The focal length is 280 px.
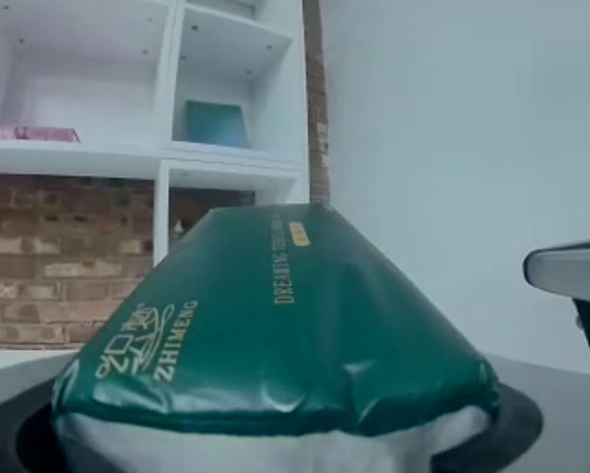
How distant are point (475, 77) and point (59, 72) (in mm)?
1042

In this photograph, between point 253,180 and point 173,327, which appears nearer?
point 173,327

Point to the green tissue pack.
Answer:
[286, 332]

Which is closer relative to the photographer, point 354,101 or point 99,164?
point 99,164

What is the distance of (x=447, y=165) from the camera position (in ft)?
2.150

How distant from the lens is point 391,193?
80.7 centimetres

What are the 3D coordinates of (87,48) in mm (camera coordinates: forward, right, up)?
(474, -501, 454)

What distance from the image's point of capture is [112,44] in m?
0.487

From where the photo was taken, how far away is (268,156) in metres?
0.527

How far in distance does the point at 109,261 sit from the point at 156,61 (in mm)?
550

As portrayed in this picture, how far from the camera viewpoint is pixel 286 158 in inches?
21.59

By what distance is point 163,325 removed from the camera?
7.1 centimetres

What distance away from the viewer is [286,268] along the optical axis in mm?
103

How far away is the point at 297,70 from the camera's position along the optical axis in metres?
0.567

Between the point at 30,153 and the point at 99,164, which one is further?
the point at 99,164

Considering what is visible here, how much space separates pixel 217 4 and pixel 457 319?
3.794 ft

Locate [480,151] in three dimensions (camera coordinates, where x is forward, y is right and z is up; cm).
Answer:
(58.0, 44.5, 19.4)

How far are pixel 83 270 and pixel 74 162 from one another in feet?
1.079
